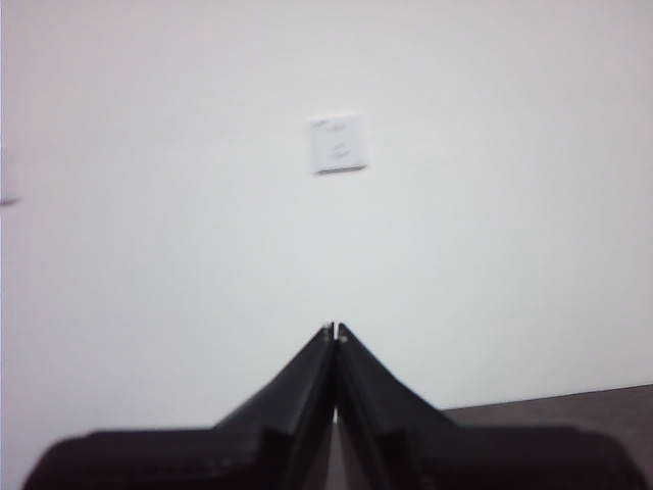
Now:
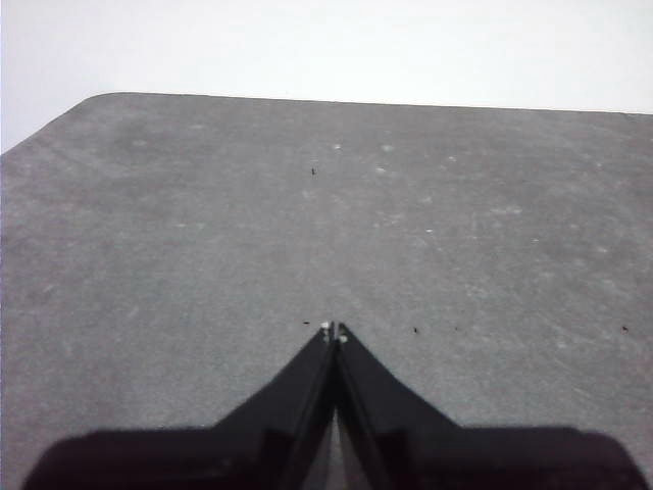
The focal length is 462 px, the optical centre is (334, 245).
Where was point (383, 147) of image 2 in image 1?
out of view
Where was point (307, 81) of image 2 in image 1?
hidden
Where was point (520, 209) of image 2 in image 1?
out of view
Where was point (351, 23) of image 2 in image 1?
hidden
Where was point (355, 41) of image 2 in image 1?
hidden
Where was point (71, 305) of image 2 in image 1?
out of view
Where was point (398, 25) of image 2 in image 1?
hidden
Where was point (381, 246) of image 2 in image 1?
out of view
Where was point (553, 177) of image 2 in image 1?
out of view
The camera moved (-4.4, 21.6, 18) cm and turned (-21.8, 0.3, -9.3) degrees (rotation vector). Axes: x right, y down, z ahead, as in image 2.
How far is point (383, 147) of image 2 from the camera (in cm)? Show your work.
Same point in image 1: out of view, so can't triangulate
Estimated depth ≈ 58.1 cm
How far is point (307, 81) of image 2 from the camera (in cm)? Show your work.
Same point in image 1: hidden, so can't triangulate
Estimated depth ≈ 71.6 cm
